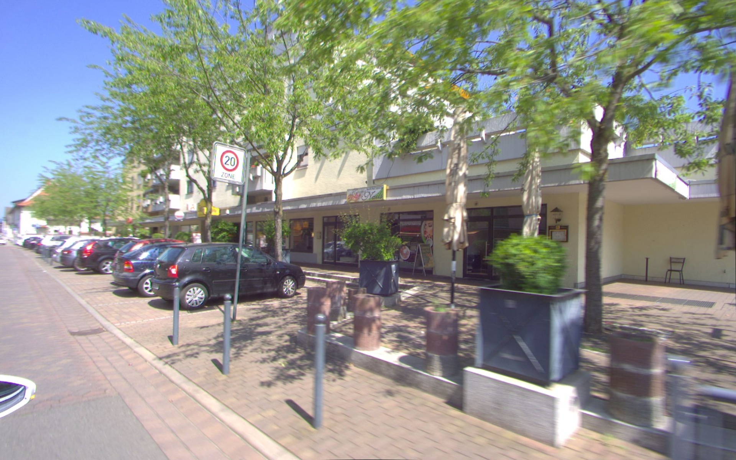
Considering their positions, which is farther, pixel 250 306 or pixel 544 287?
pixel 250 306

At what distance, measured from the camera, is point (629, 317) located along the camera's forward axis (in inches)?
273

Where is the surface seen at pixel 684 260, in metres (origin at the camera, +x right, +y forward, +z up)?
(10.51, 12.54, -0.76)

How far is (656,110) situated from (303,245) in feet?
78.2

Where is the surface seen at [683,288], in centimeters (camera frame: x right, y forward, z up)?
(956, 1143, -150)

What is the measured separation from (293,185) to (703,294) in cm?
1826

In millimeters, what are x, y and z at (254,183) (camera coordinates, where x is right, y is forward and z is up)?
(-6629, 21883, 2987)

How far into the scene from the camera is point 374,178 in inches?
658

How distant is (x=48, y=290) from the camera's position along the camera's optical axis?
1115 cm

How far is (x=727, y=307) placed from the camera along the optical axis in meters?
8.09

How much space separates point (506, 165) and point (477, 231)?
3364 mm

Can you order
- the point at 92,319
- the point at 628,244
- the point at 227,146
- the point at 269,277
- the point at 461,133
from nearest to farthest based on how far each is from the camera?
the point at 461,133, the point at 227,146, the point at 92,319, the point at 269,277, the point at 628,244

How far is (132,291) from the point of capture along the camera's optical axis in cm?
1107

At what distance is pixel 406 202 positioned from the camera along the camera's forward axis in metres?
14.3

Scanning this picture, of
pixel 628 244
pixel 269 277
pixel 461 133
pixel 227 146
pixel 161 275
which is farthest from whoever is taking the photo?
pixel 628 244

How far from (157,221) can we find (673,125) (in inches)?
1696

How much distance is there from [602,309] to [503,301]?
2852 millimetres

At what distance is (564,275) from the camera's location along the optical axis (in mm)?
3208

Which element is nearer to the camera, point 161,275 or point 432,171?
point 161,275

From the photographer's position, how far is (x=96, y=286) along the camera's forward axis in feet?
38.6

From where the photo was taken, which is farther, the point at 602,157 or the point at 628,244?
the point at 628,244

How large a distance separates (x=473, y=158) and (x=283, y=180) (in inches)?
233

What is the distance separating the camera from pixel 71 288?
11.3 meters
